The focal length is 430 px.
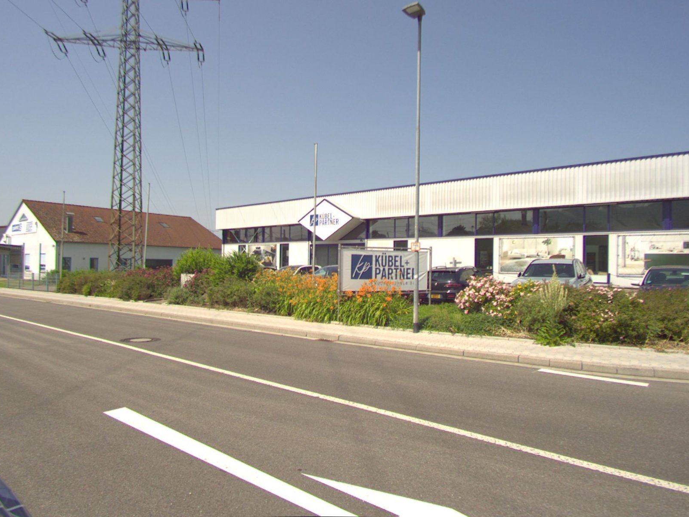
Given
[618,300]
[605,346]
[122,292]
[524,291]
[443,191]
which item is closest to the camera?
[605,346]

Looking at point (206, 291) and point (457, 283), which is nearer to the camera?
point (457, 283)

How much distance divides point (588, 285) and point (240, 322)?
30.0 feet

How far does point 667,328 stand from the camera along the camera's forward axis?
29.3 feet

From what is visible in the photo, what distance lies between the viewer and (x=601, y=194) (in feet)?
76.6

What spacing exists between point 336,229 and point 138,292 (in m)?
16.9

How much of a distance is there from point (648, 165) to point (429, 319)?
18088mm

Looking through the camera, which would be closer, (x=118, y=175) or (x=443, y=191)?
(x=443, y=191)

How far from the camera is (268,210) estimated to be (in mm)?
39101

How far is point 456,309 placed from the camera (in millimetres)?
12004

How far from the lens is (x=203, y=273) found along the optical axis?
1982 cm

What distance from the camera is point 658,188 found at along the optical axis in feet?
72.0

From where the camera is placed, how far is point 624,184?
22.7 metres

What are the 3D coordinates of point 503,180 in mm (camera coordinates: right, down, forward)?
(9508, -4527, 26352)

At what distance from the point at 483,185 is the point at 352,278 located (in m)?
17.6

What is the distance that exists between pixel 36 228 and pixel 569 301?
1993 inches

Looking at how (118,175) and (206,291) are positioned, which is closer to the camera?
(206,291)

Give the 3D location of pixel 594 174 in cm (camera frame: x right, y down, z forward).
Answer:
(1320, -433, 2358)

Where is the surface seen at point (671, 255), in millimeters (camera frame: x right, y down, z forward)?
(15979, -139, 21957)

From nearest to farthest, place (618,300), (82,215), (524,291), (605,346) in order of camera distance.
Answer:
(605,346), (618,300), (524,291), (82,215)

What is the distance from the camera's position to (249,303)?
14836 mm

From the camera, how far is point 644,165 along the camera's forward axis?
22245 mm

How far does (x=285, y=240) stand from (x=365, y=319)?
31.7 meters
